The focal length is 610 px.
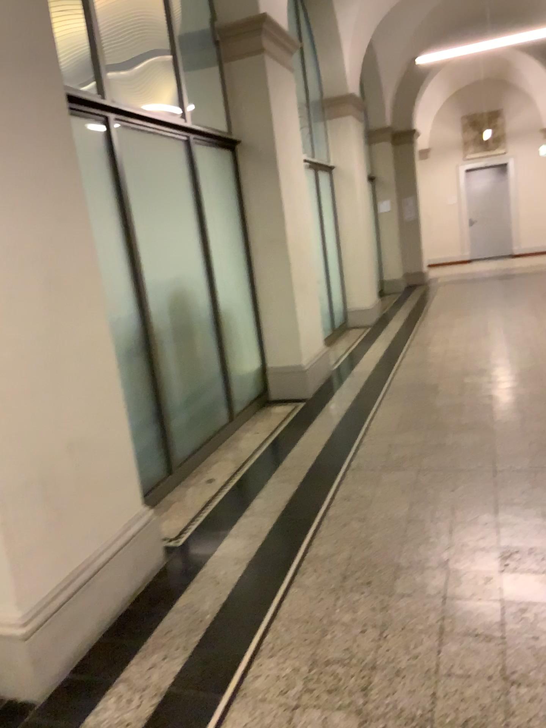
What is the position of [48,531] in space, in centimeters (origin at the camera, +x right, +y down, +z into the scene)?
(-79, 62, 213)

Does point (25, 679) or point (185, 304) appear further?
point (185, 304)

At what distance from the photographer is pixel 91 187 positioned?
3.11m

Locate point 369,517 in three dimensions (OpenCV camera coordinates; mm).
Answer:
(481, 793, 2973)

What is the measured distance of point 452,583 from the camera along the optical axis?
2344 millimetres

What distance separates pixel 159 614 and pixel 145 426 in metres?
1.22

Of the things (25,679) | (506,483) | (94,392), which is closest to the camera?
(25,679)

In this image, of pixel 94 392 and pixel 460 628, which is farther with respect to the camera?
pixel 94 392

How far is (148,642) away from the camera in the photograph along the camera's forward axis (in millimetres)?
2232

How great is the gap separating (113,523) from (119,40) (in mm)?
2675

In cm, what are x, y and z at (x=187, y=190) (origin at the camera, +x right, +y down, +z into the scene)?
(-57, -112, 410)

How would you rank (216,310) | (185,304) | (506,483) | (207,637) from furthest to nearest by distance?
(216,310), (185,304), (506,483), (207,637)

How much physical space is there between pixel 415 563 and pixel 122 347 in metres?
1.82

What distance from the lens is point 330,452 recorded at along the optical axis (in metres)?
3.91

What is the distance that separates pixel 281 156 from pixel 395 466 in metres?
2.77

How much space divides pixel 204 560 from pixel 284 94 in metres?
3.80

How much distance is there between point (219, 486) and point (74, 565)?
4.70 ft

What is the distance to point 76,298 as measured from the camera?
2357mm

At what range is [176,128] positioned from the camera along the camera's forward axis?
396cm

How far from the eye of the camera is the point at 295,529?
2.97 metres

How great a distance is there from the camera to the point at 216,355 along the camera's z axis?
4406 millimetres

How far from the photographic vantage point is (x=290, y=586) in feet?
8.15

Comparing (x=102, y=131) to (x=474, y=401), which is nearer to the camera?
(x=102, y=131)
